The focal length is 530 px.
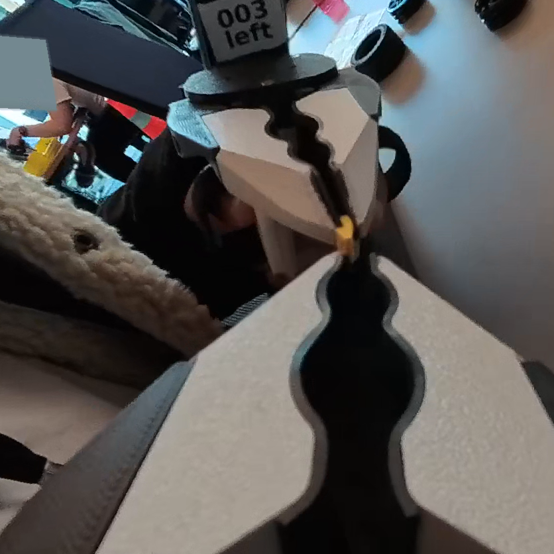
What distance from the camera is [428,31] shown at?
42.1 centimetres

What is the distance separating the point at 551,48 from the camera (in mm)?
289

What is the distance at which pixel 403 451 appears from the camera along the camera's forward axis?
74 millimetres

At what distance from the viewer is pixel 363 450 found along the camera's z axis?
22.6 cm

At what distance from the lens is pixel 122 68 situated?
3.802 feet

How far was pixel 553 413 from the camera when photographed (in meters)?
0.08

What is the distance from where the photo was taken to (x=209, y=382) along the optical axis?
3.67 inches
